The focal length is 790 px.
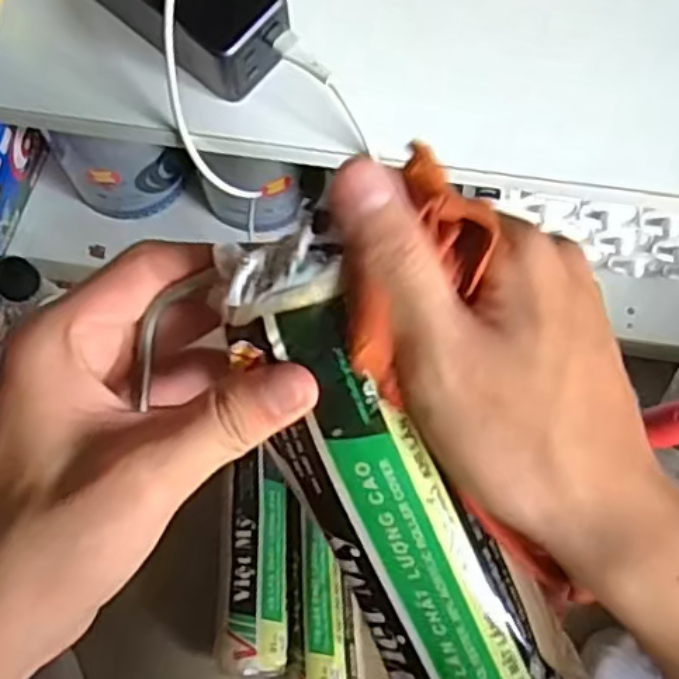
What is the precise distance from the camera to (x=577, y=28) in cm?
52.0

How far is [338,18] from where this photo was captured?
540 mm

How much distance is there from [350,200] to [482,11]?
37.4 centimetres

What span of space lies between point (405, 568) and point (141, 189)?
0.534 metres

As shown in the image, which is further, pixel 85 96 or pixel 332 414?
pixel 85 96

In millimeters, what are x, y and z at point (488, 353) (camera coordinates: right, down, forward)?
(42, 4, 219)

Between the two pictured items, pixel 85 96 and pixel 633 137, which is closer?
pixel 85 96

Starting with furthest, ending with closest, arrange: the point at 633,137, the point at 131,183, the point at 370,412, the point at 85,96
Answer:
the point at 131,183 > the point at 633,137 > the point at 85,96 > the point at 370,412

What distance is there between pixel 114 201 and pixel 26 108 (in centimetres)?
25.6

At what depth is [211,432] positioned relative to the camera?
234 mm

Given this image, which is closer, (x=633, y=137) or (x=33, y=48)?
(x=33, y=48)

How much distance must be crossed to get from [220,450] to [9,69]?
0.331 meters

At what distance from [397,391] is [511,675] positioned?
0.109m

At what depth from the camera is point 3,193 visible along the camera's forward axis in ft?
2.270

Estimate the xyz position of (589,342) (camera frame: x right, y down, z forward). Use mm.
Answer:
(73, 1, 229)

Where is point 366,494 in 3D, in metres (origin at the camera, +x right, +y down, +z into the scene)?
(0.008, 0.048, 0.244)

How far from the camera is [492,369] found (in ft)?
0.717

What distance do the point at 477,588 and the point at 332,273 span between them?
11.2 centimetres

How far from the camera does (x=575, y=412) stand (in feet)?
0.720

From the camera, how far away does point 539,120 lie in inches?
21.10

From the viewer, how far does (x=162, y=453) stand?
0.226 meters

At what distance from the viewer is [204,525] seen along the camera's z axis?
696mm

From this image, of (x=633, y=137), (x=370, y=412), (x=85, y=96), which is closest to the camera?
(x=370, y=412)
